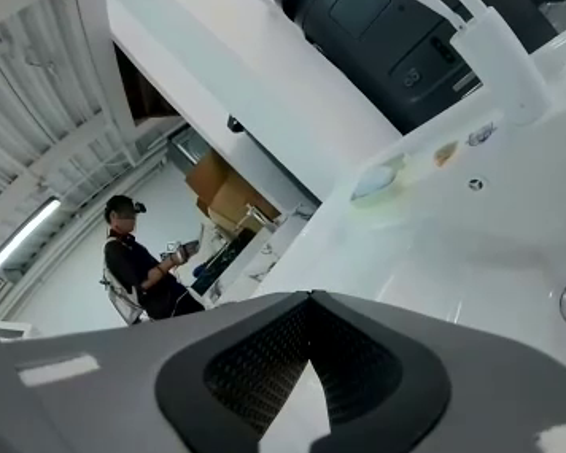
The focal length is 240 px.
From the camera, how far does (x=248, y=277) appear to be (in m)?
0.700

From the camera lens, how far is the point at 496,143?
0.593 feet

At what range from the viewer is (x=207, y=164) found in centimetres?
149.6

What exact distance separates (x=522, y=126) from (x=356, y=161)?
38.7 cm

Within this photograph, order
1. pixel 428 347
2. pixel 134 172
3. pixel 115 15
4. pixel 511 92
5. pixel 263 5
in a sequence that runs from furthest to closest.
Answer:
pixel 134 172 > pixel 115 15 > pixel 263 5 > pixel 511 92 > pixel 428 347

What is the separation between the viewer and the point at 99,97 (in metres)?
1.751

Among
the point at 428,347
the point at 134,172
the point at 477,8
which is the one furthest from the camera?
the point at 134,172

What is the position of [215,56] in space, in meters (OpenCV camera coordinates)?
(-0.184, -0.418, 0.505)

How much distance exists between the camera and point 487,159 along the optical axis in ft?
0.645

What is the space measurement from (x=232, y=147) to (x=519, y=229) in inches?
56.38

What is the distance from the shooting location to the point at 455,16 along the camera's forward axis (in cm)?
12.9

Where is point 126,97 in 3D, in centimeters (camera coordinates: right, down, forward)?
(-161.0, -119.5, 198.7)

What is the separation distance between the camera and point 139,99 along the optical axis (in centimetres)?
222.0

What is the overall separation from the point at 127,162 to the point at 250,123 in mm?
3353

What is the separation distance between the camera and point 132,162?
302.4 cm

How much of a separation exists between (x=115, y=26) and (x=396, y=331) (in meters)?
2.259

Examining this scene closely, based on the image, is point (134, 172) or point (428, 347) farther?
point (134, 172)

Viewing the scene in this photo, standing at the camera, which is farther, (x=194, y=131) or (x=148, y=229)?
(x=148, y=229)

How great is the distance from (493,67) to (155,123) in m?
3.309

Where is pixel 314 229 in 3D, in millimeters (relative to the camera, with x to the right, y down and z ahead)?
(64, 8, 502)

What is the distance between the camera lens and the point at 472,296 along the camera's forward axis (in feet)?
0.753

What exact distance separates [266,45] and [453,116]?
48.8 centimetres

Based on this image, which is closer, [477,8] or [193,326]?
[193,326]
